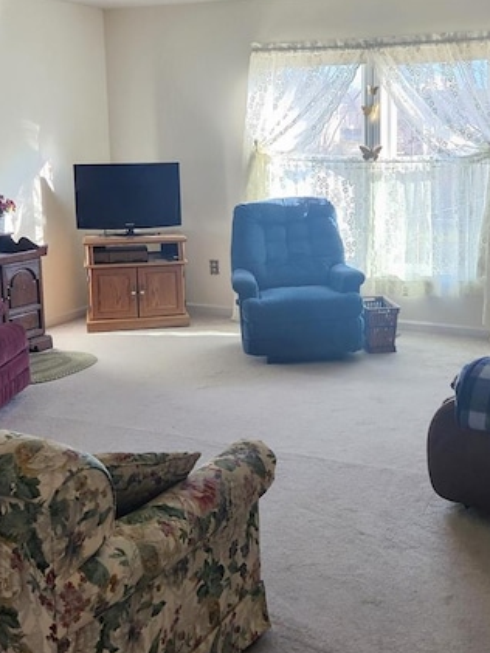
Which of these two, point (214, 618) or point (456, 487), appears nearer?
point (214, 618)

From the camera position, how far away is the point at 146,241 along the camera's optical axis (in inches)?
256

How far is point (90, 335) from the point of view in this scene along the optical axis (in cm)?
647

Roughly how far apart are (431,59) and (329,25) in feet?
2.78

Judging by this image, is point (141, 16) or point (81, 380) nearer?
point (81, 380)

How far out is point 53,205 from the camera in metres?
6.74

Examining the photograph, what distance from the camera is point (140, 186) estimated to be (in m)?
6.56

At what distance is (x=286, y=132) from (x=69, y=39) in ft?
6.14

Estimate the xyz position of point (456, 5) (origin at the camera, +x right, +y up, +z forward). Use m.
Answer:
(1.45, 2.21, 5.58)

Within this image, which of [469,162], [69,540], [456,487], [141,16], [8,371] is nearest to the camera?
[69,540]

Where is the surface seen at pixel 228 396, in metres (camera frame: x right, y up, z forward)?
(-0.09, -0.39, 4.93)

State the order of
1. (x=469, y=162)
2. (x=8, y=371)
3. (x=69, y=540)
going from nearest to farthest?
1. (x=69, y=540)
2. (x=8, y=371)
3. (x=469, y=162)

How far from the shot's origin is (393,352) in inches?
224

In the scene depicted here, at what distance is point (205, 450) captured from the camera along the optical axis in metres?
4.12

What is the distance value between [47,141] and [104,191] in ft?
1.94

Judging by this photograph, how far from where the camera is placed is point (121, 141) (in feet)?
23.7

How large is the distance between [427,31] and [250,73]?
4.71 feet

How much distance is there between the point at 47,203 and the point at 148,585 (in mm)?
5018

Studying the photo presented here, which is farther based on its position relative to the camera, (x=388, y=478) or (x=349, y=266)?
(x=349, y=266)

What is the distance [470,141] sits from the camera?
5.72m

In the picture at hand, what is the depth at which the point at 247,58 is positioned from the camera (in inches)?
255

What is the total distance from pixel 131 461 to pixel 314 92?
457 cm

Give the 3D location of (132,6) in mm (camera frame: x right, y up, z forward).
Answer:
(-915, 2597, 6811)
